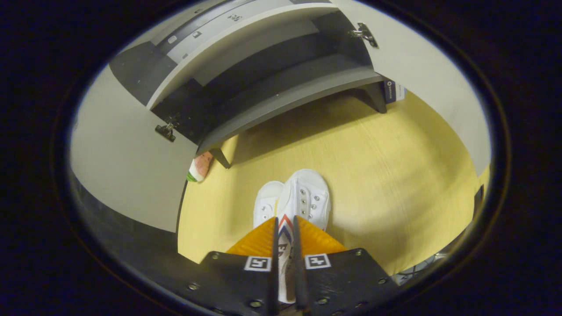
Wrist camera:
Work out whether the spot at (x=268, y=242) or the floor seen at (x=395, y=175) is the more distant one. Checking the spot at (x=268, y=242) against the floor seen at (x=395, y=175), the farther from the camera turns out to be the floor seen at (x=395, y=175).
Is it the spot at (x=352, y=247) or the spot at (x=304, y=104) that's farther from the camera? Comparing the spot at (x=304, y=104) and the spot at (x=352, y=247), the more distant object is the spot at (x=304, y=104).
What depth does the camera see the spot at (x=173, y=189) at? From the viewpoint of this photo, the spot at (x=173, y=189) is 21.7 centimeters away.
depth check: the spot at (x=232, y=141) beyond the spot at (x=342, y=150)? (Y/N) Y
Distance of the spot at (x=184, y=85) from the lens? The depth of the spot at (x=184, y=85) is 33.5 centimeters.
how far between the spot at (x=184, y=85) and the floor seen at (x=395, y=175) The vector from the spot at (x=184, y=85) to the floor seen at (x=395, y=175) has a length of 64.9 centimeters.
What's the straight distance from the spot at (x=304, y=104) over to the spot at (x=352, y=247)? In the real scene, the spot at (x=304, y=104) and the spot at (x=352, y=247) are separated by 44.7 centimeters, point to point.
